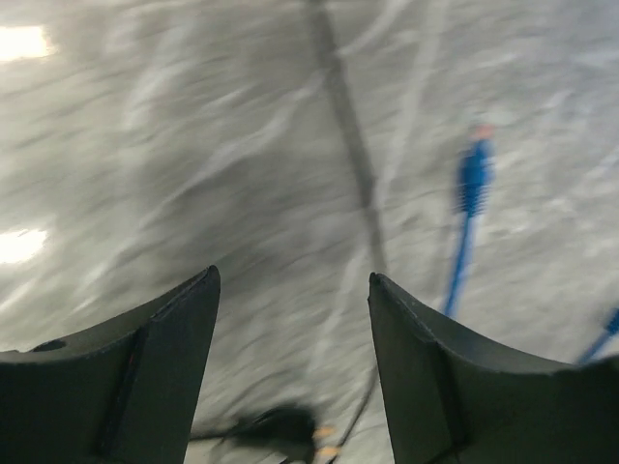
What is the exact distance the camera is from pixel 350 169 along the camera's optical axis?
16.5 centimetres

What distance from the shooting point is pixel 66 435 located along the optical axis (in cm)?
6.1

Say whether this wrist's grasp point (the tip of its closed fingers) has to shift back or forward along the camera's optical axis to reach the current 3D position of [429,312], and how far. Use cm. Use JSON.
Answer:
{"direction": "back", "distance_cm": 4.8}

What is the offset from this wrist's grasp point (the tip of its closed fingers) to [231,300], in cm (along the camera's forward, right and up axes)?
(1.5, -2.7, -1.1)

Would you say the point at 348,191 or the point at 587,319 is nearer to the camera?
the point at 348,191

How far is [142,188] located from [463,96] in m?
0.146

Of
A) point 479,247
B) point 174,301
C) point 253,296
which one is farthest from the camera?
point 479,247

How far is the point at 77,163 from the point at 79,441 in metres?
0.090

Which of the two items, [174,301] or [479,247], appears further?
[479,247]

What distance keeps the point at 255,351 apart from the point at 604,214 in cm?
25.8

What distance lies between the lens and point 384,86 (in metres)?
0.157

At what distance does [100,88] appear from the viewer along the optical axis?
0.117 metres

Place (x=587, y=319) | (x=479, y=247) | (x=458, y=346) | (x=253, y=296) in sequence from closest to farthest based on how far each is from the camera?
(x=458, y=346), (x=253, y=296), (x=479, y=247), (x=587, y=319)

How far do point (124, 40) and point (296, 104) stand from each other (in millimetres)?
61

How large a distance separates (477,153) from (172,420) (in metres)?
0.178

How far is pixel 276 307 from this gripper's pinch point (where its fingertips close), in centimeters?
3.3

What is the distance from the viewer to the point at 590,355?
0.340 meters

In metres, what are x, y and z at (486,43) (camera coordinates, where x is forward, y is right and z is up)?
(0.170, 0.081, 0.087)

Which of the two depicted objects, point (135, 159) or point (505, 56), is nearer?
point (135, 159)

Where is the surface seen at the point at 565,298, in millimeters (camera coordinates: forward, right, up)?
(284, 195, -48)

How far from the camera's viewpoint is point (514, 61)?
0.180 meters

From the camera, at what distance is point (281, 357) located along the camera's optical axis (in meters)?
0.189

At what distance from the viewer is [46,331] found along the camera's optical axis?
0.451 ft

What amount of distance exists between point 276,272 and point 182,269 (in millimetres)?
40

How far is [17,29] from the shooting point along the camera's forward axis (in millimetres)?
105

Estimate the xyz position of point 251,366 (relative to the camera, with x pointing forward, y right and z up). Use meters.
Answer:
(0.183, -0.027, -0.064)

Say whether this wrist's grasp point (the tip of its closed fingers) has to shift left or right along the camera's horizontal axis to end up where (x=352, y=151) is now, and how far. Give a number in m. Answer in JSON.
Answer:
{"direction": "right", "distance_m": 0.025}
